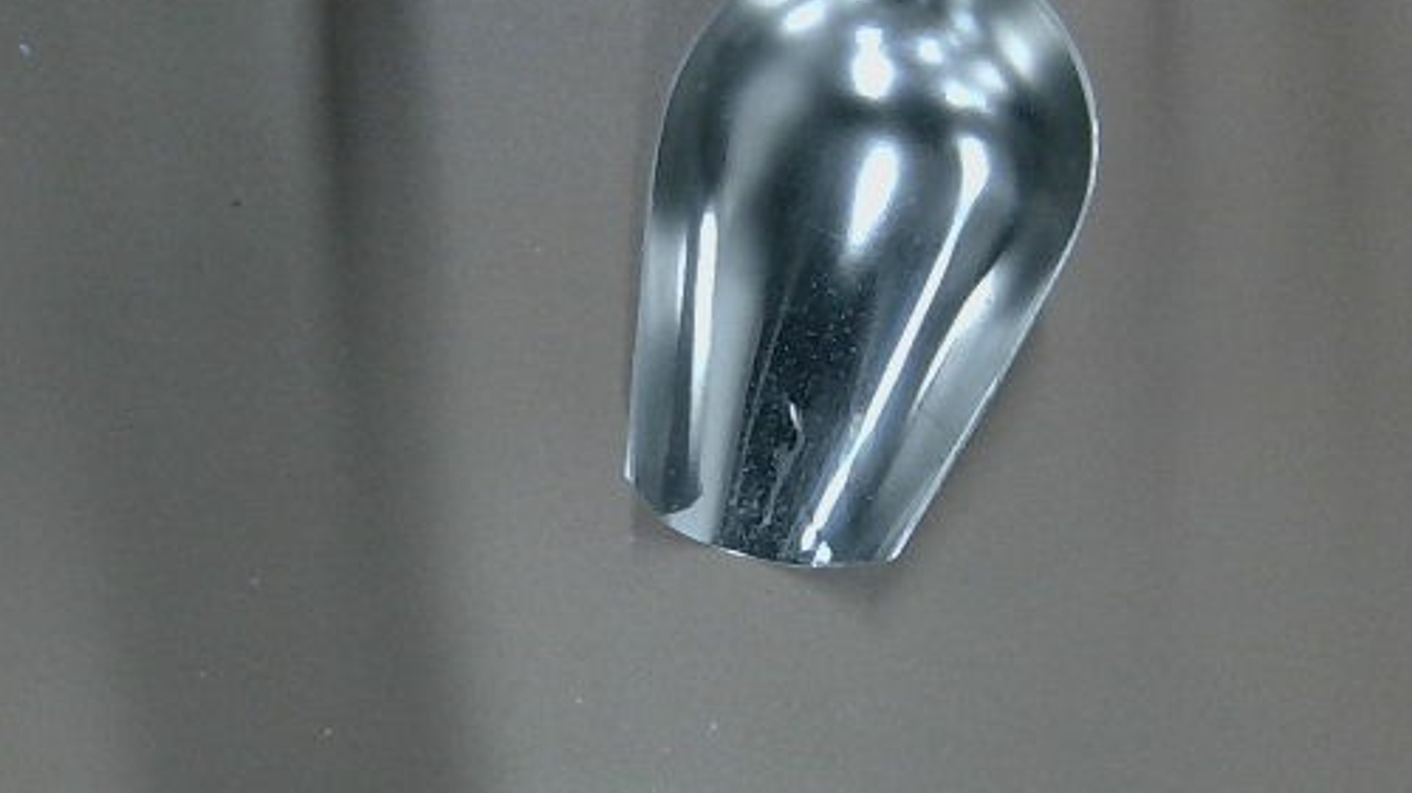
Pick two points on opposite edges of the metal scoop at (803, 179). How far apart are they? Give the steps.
Actual size: about 9.7 cm
Opposite edges: (661, 132), (1060, 265)
Size in the image = sqrt((1060 - 661)^2 + (265 - 132)^2) = 421 px
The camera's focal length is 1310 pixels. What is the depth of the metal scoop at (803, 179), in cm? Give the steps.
Distance = focal length * actual size / size in the image = 1310 * 9.7 / 421 = 30.2 cm
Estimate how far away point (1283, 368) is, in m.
0.33
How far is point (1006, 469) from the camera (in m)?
0.34
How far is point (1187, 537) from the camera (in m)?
0.34
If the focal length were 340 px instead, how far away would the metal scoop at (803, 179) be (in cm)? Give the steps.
Distance = focal length * actual size / size in the image = 340 * 9.7 / 421 = 7.8 cm
